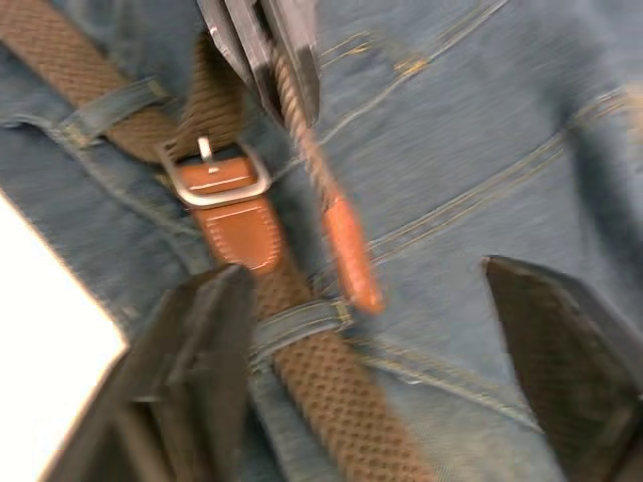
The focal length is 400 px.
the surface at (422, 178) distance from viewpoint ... 21.6 cm.
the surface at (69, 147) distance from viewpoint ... 18.7 cm.
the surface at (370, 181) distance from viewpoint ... 21.1 cm.
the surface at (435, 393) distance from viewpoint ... 17.1 cm.
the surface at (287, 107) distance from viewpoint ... 13.8 cm.
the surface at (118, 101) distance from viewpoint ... 19.5 cm.
